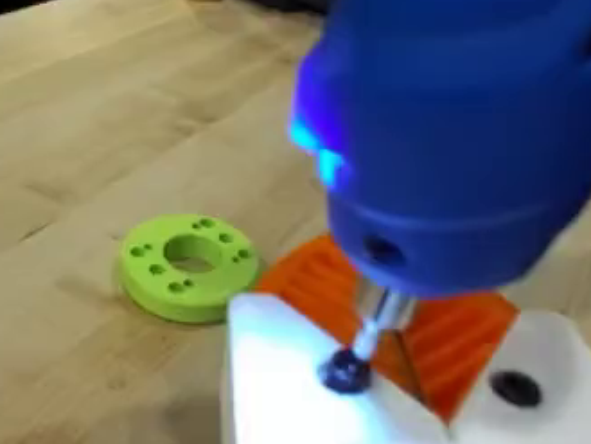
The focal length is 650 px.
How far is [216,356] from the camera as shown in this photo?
0.381m

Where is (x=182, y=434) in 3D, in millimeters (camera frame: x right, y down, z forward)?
(-59, 109, 334)

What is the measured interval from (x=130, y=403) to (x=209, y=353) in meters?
0.059

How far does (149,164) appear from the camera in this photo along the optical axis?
54.0 cm

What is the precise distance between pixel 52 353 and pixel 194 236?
0.123m

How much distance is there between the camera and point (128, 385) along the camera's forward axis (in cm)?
35.0

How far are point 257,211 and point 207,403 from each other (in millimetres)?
197

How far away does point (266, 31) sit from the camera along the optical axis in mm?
870

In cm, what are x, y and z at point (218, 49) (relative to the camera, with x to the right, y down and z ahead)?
(-9.5, -21.1, 79.2)

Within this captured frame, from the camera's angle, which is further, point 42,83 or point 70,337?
point 42,83

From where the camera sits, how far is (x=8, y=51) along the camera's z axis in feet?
2.207

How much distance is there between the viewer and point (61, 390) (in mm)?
337

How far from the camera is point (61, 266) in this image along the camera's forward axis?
415 mm

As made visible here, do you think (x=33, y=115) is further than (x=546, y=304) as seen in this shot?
Yes

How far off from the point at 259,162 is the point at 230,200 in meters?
0.072

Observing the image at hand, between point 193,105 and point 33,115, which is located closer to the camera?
point 33,115

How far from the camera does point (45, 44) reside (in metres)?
0.706

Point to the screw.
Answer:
(351,369)
